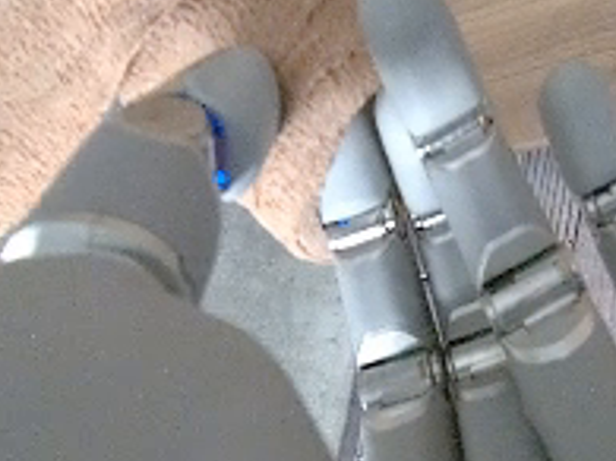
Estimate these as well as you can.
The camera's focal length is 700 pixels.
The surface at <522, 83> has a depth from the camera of 25.4 inches.
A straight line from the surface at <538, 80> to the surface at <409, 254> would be 21.5 inches long.
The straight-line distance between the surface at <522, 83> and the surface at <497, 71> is 1.1 inches.
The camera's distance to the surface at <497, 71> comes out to 25.2 inches.
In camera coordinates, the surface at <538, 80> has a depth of 24.8 inches.
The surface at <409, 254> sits 5.3 inches from the camera.
